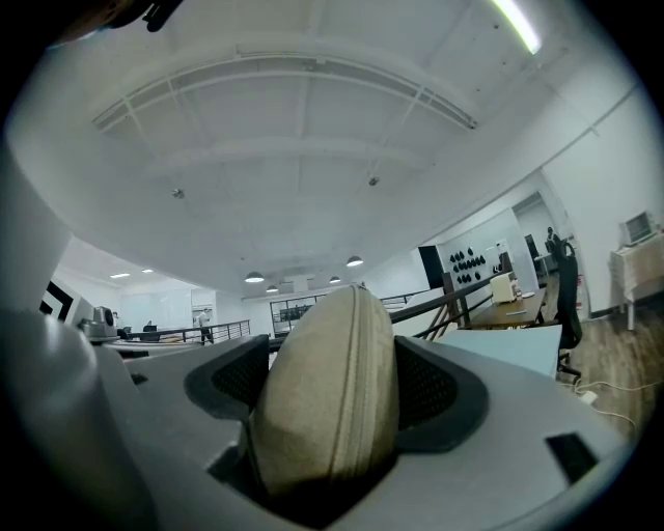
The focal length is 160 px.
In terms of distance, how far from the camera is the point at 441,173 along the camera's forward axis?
2585 mm

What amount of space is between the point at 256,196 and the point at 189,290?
4.886 meters

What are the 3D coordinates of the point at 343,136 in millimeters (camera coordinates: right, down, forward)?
(178, -2091, 2166)

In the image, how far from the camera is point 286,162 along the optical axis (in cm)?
248.6

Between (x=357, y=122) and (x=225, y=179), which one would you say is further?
(x=225, y=179)

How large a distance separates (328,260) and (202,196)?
221.99 inches

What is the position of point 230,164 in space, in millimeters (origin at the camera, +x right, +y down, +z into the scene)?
(-1788, -1733, 2190)

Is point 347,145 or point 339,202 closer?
point 347,145

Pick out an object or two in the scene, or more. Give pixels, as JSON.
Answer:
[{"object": "case", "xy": [327, 399]}]

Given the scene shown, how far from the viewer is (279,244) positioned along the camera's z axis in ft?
17.252

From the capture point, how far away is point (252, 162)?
2295mm

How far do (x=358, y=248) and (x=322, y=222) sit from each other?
8.566 ft

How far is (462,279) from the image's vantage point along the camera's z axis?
166.15 inches

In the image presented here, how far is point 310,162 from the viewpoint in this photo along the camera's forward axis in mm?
2590

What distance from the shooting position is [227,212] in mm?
3286

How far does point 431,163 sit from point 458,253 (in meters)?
3.073

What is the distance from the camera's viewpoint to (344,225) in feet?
16.221
